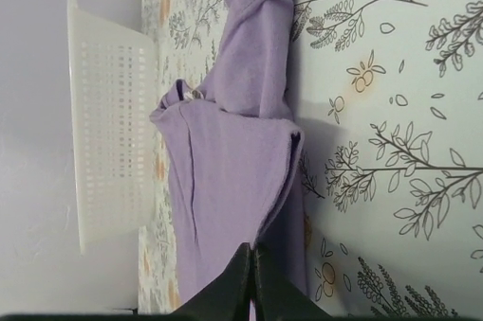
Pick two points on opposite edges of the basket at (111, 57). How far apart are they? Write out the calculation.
Actual size ~ 28.8 cm
Opposite edges: (110, 22), (120, 234)
Size in pixels = sqrt((120 - 110)**2 + (234 - 22)**2) = 212 px
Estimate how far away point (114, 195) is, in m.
0.527
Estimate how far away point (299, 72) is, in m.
0.160
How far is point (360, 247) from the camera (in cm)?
12.7
